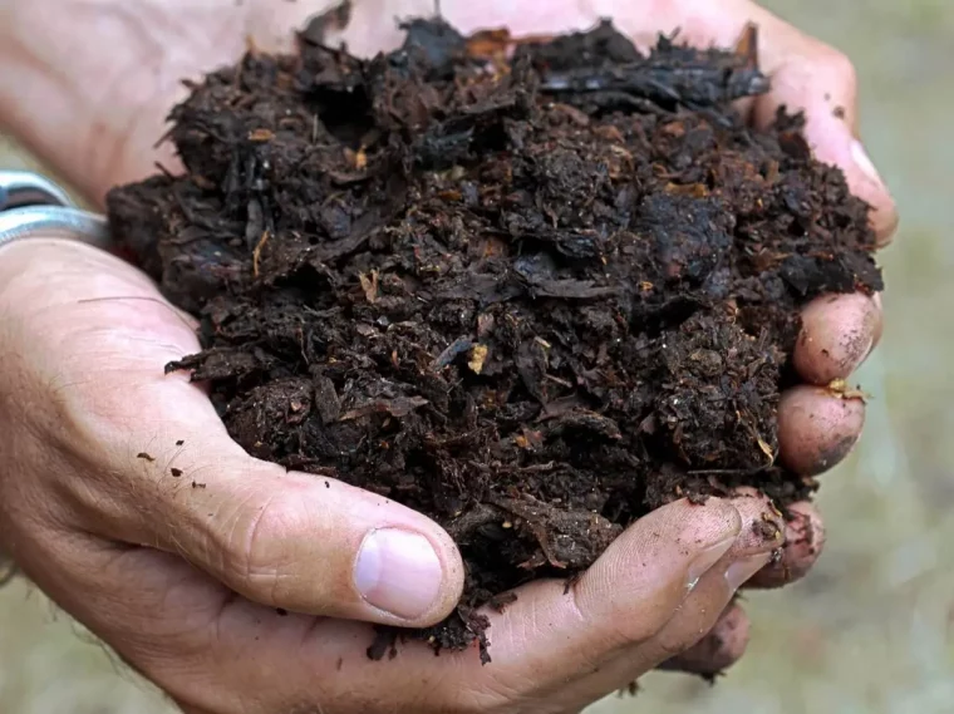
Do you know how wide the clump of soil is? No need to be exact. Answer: approx. 145 millimeters
